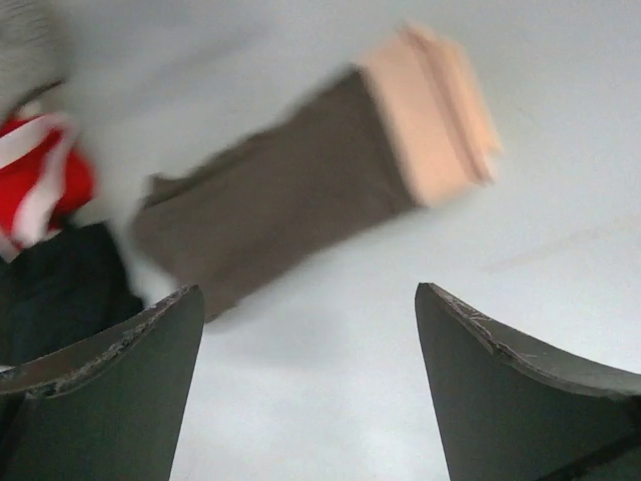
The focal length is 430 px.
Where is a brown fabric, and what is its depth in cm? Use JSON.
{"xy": [295, 189], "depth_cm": 24.1}
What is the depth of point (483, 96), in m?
0.203
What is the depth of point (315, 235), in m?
0.236
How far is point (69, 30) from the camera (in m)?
0.351
